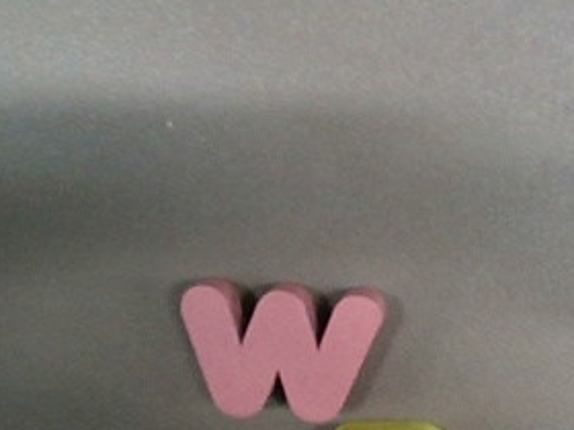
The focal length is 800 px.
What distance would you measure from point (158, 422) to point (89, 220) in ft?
0.136

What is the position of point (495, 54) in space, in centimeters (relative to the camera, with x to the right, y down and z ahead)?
(3.7, -2.9, 13.8)

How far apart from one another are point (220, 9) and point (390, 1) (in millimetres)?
31

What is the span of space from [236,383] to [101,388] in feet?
0.100

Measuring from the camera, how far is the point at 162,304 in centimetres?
15.8

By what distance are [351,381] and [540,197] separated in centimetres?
4.8

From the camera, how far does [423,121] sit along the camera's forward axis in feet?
0.468

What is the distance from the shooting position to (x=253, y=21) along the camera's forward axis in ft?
0.481

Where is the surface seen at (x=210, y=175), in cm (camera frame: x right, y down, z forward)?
(-1.4, -0.7, 15.2)

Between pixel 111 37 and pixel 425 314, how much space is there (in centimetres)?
7.7

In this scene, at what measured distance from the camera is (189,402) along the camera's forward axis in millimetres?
159

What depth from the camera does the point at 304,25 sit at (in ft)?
0.475

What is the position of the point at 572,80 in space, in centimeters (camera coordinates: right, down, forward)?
(5.1, -2.4, 13.6)

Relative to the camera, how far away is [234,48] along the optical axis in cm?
14.8

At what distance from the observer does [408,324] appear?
0.148m

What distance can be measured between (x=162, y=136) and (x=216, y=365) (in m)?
0.043

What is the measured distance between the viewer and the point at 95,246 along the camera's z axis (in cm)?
15.9

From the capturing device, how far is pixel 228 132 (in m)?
0.151
